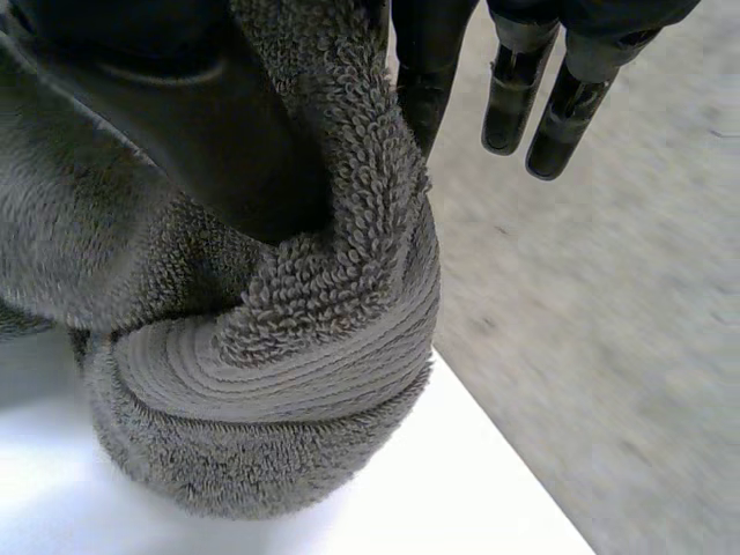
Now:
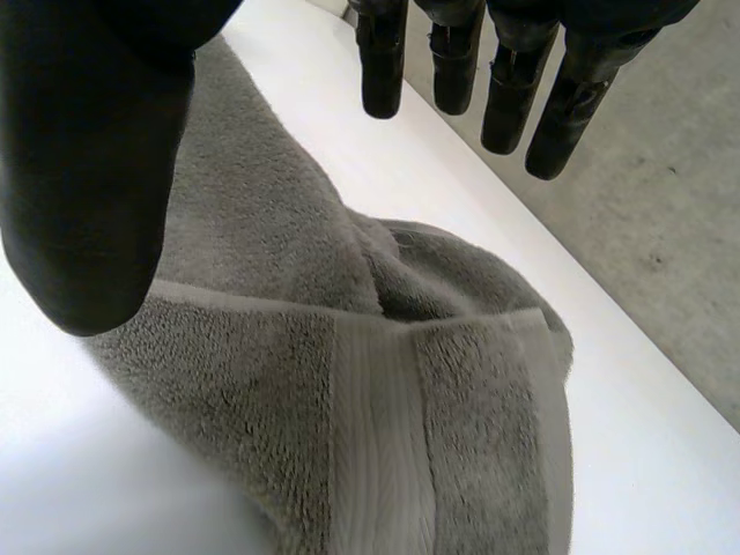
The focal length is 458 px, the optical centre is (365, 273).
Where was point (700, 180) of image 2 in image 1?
[525, 243]
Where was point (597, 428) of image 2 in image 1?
[396, 532]
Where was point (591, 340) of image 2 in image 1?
[409, 415]
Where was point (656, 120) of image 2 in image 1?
[486, 180]
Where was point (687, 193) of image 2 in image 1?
[514, 255]
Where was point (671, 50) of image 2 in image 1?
hidden
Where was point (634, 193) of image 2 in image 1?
[467, 252]
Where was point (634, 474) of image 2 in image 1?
out of view
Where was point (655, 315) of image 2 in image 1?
[485, 380]
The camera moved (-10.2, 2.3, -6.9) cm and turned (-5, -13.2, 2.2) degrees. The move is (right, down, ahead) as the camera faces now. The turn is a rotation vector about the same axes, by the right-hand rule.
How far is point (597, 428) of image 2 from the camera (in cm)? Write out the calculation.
In image 1: (396, 532)
Lens distortion: small
With the camera's turn undone = (396, 532) rotated by (5, 13.2, -2.2) degrees = (511, 488)
Disparity in x = 511 - 597 = -86 px
Pixels from centre = 511 - 365 = 146 px
Depth = (focal length * move right - pixels from centre * move ahead) / disparity = (458 * (-10.2) - 146 * (-6.9)) / (-86) = (-4671.6 - (-1007.4)) / (-86) = -3664.2 / (-86) = 42.6 cm
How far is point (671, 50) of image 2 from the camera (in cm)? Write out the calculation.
In image 1: hidden, so can't triangulate
Estimated depth ~ 57.5 cm
